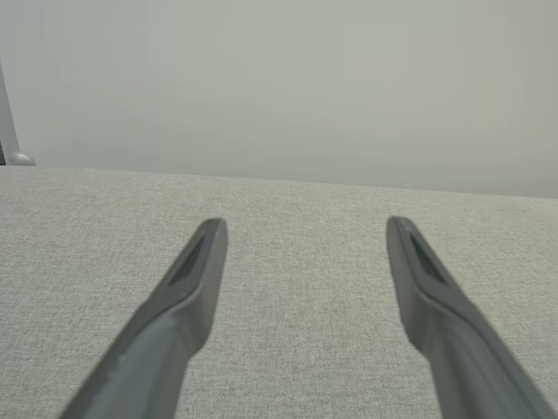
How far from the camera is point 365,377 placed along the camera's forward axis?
242 millimetres

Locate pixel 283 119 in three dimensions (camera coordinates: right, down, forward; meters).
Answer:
(0.009, -0.150, 0.669)

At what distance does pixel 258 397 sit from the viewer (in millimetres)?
225

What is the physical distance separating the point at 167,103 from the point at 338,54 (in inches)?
11.20

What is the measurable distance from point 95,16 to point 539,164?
2.530 feet

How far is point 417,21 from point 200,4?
0.318 metres

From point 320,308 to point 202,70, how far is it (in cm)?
47.2

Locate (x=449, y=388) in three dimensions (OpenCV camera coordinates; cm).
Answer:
(3.0, 3.1, 6.9)

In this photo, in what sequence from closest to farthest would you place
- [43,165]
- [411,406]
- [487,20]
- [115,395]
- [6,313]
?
[115,395]
[411,406]
[6,313]
[487,20]
[43,165]

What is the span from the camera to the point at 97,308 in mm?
268

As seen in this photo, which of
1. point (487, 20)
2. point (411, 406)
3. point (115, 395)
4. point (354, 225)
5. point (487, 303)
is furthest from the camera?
point (487, 20)

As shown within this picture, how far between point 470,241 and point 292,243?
0.175 m

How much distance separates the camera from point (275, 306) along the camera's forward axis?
0.282 meters

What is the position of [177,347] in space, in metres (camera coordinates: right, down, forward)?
(-0.018, 0.025, 0.074)

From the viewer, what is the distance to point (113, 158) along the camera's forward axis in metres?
0.713

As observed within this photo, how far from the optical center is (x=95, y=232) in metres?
0.337

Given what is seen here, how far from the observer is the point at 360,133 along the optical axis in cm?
67.8

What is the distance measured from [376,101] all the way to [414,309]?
613 mm

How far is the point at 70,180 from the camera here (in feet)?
1.389

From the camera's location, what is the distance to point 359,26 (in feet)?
1.928

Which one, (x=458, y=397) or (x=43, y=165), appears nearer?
(x=458, y=397)

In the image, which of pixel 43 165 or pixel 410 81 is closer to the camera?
pixel 410 81
